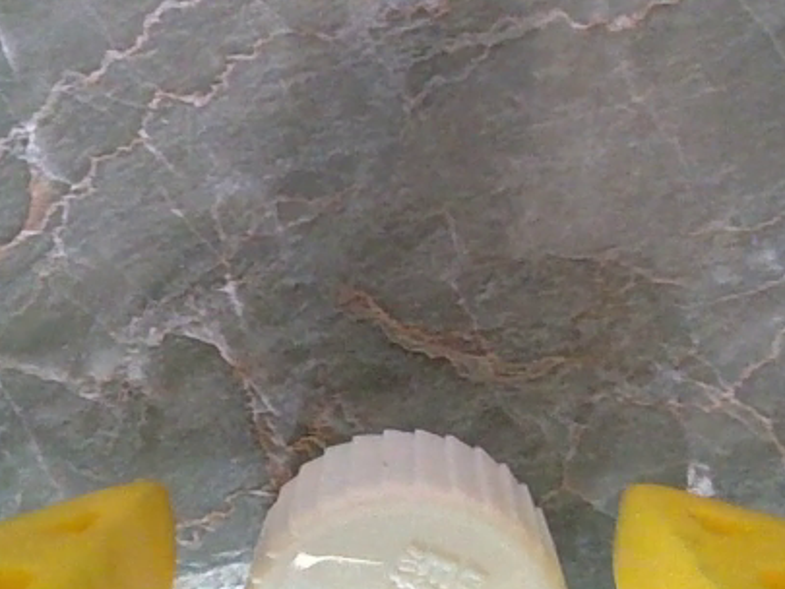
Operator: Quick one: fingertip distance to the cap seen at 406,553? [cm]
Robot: About 0.4 centimeters.
